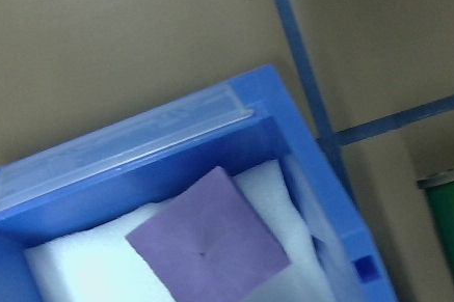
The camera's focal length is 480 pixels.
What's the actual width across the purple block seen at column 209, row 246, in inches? Looks like 2.3 in.
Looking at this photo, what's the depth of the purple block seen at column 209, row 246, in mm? Somewhere near 237 mm.
